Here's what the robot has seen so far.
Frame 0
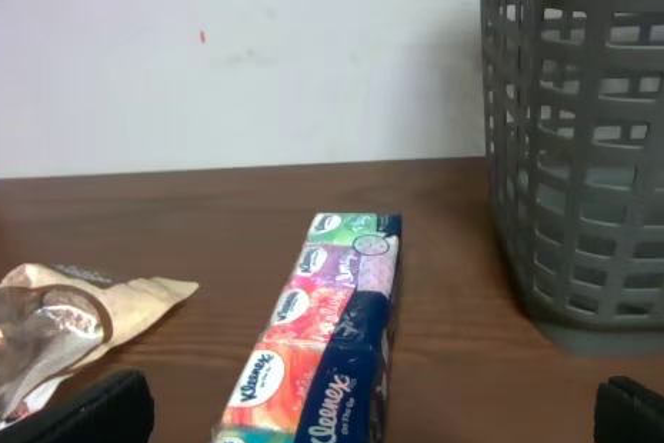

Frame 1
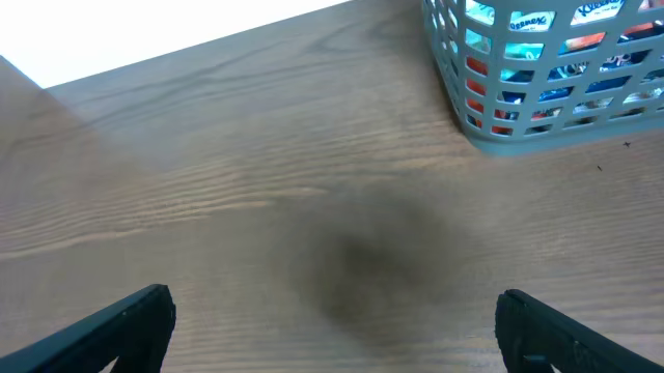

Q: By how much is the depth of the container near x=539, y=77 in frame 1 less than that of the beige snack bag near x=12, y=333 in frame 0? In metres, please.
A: 0.085 m
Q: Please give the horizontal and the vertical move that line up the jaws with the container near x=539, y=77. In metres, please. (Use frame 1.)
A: 0.140 m right, 0.039 m up
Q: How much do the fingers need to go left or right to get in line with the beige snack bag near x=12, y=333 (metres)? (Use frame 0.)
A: 0.245 m left
